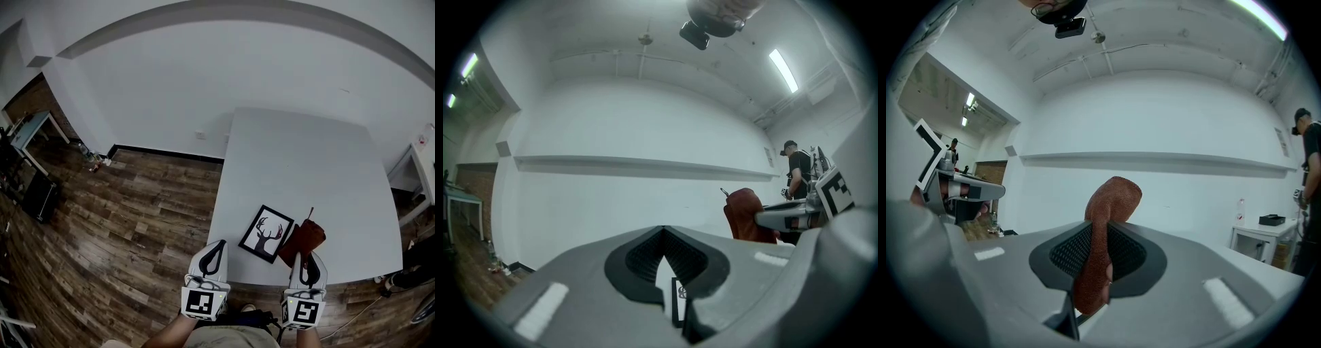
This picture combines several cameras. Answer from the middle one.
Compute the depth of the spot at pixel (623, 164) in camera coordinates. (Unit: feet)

3.4

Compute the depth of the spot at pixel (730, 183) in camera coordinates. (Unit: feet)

4.5

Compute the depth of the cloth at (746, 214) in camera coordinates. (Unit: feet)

0.6

